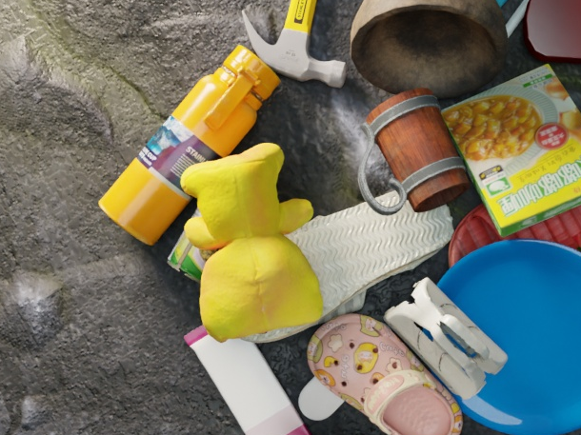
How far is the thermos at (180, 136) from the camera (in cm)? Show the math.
Edge pixels: (262, 60), (123, 229)
Actual size across the line of sight ~ 23.8 cm
Size in pixels = sqrt((262 - 123)**2 + (229 - 60)**2) = 219 px
Focal length ~ 870 px
Distance from the camera = focal length * actual size / size in pixels = 870 * 23.8 / 219 = 94.5 cm
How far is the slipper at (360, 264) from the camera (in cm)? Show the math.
Edge pixels: (243, 338), (452, 233)
Actual size across the line of sight ~ 25.8 cm
Size in pixels = sqrt((452 - 243)**2 + (338 - 233)**2) = 234 px
Distance from the camera = focal length * actual size / size in pixels = 870 * 25.8 / 234 = 95.9 cm
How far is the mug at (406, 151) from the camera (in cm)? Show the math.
Edge pixels: (416, 88), (417, 211)
Actual size across the line of sight ~ 13.1 cm
Size in pixels = sqrt((417 - 416)**2 + (211 - 88)**2) = 123 px
Distance from the camera = focal length * actual size / size in pixels = 870 * 13.1 / 123 = 92.7 cm
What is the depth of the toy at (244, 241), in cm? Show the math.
Edge pixels: (237, 153), (270, 331)
Actual size across the line of sight ~ 18.3 cm
Size in pixels = sqrt((270 - 237)**2 + (331 - 153)**2) = 181 px
Distance from the camera = focal length * actual size / size in pixels = 870 * 18.3 / 181 = 88.0 cm
